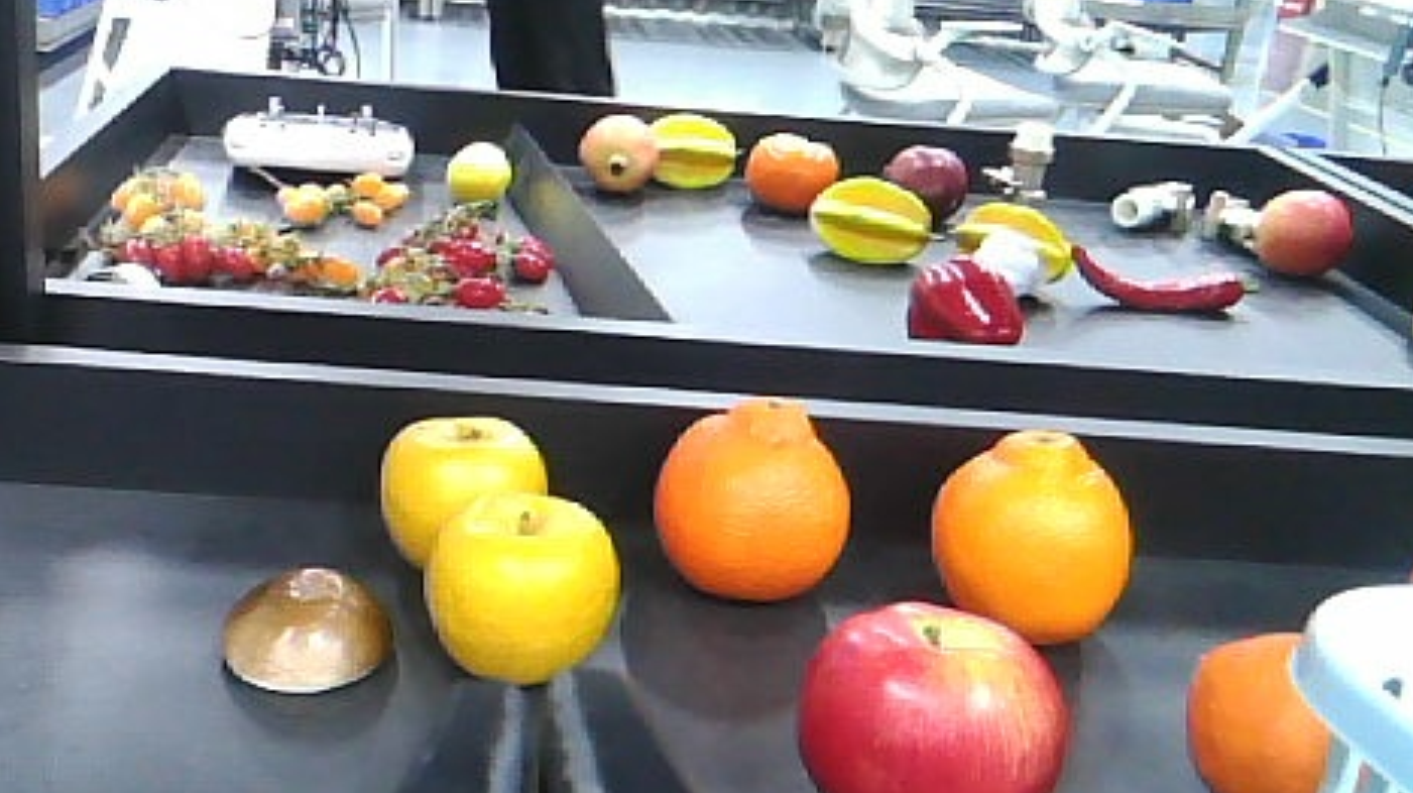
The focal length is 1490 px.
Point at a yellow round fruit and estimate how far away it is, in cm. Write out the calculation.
Location: (521, 573)
Opposite edges: (425, 588), (618, 588)
Apparent span = 618 − 425 = 193 px
Actual span ≈ 8.3 cm
Depth = focal length × actual span / apparent span = 1490 × 8.3 / 193 = 64.1 cm
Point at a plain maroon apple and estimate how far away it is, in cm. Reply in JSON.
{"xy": [930, 709], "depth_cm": 53.1}
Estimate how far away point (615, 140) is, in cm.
145.2
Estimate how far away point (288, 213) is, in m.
1.267
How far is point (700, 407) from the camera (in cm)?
79.5
